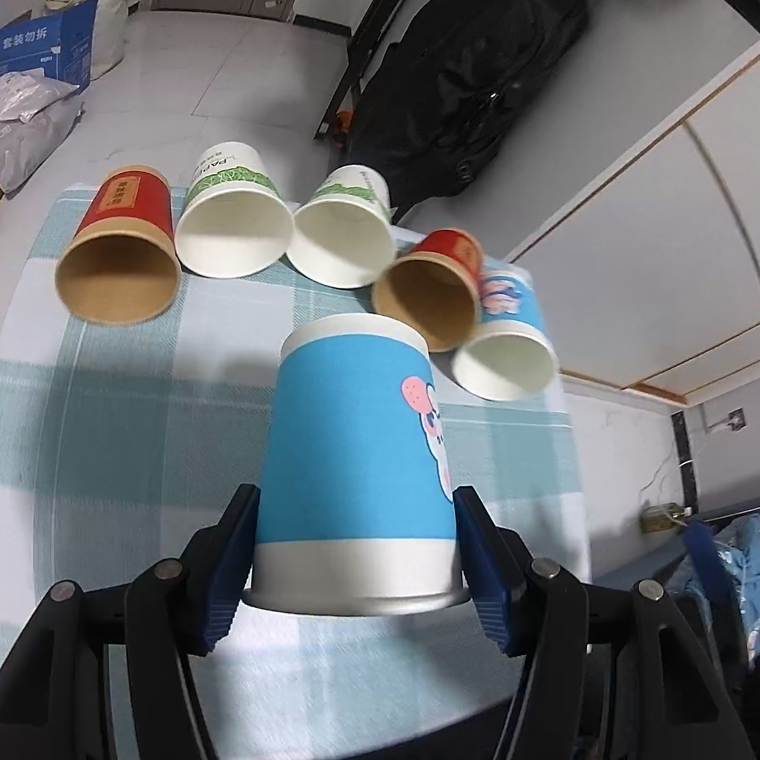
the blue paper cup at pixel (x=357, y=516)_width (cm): 5
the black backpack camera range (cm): 34
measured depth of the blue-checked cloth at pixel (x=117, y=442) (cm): 17
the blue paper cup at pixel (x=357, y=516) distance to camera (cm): 8
